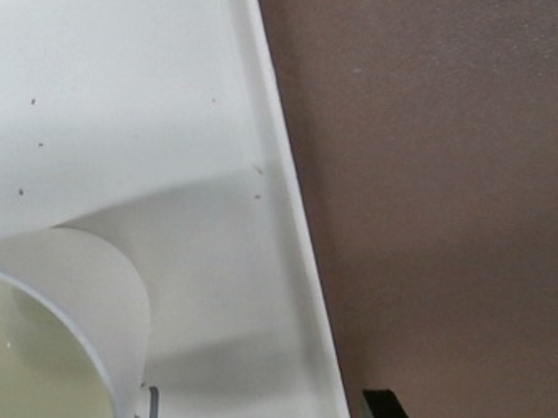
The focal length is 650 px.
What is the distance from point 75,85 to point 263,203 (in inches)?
2.81

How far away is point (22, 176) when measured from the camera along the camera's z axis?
0.205 meters

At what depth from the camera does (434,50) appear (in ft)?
0.662

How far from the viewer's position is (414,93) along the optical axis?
0.204 meters

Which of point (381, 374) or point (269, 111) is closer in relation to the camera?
point (269, 111)

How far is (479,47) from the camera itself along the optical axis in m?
0.202

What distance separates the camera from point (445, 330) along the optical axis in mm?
217

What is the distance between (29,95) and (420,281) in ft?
0.461

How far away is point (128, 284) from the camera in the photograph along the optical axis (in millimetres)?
194

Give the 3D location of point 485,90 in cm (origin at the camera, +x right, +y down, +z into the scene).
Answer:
(6.3, -3.7, 20.4)

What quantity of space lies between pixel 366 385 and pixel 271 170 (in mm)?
79

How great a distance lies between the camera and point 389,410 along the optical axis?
141 mm

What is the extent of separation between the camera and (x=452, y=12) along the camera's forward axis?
0.200m

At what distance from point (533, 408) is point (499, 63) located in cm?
11.2

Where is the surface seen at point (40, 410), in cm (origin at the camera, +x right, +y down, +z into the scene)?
(-7.7, 6.5, 20.5)

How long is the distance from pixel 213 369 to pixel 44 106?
103 millimetres

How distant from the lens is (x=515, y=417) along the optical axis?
22.1 centimetres

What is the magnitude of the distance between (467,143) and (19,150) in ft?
0.473

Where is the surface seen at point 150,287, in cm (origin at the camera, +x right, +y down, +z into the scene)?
(-4.3, 2.6, 21.2)
